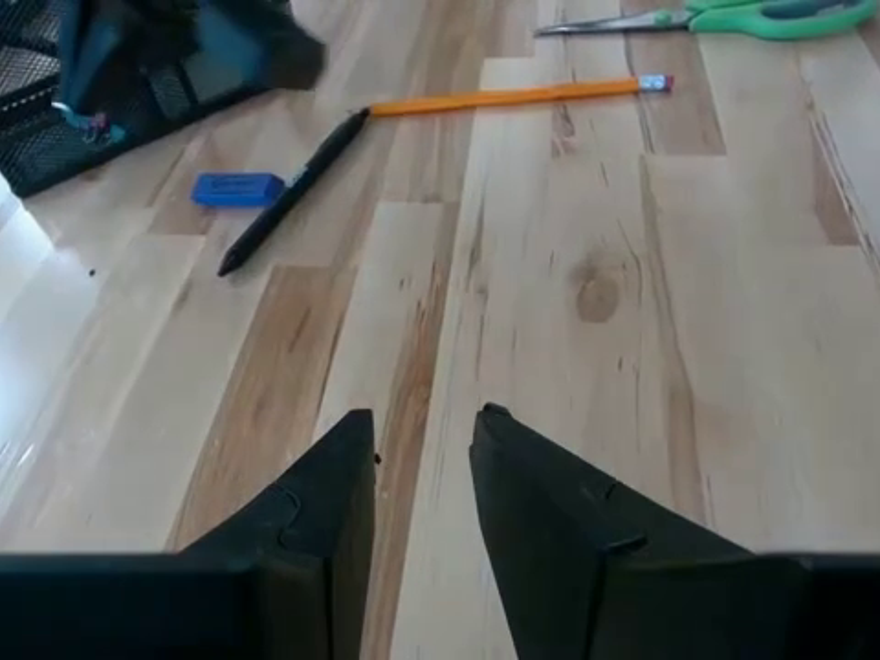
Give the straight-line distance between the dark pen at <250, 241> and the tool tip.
It measures 8.3 in.
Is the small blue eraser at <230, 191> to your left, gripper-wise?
Yes.
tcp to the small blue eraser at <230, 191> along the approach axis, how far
Looks like 9.1 in.
